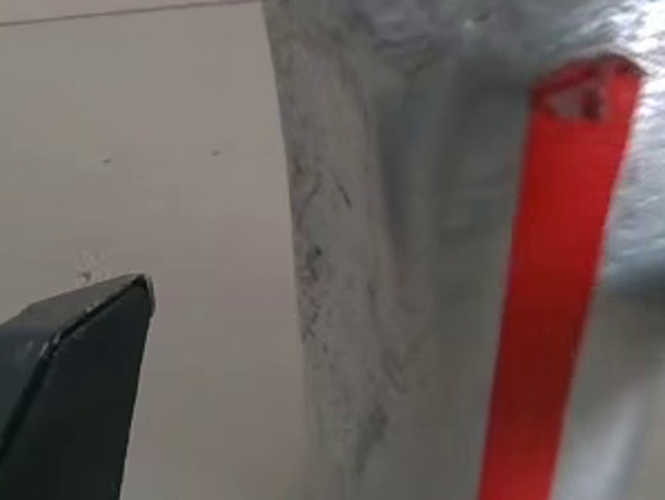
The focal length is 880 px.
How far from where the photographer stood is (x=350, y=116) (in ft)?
0.274

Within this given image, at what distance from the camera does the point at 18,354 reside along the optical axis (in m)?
0.073

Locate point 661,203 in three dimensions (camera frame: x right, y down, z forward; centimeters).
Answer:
(3.2, -0.5, 8.5)

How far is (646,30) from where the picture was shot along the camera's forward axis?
0.073m

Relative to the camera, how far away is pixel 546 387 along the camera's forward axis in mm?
97

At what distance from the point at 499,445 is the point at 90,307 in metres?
0.050

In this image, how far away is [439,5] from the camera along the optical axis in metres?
0.073

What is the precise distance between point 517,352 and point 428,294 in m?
0.012

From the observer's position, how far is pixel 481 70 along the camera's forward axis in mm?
74

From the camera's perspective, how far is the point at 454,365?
0.096 metres

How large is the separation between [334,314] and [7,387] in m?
0.042

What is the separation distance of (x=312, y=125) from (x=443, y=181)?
0.016m

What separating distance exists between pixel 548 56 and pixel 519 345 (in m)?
0.033

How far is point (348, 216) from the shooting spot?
3.59 inches

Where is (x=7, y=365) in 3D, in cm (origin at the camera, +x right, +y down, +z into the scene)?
(-2.6, 0.9, 7.2)

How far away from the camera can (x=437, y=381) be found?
0.321 ft

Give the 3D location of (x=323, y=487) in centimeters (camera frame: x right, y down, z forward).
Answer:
(-0.1, 3.5, 12.8)
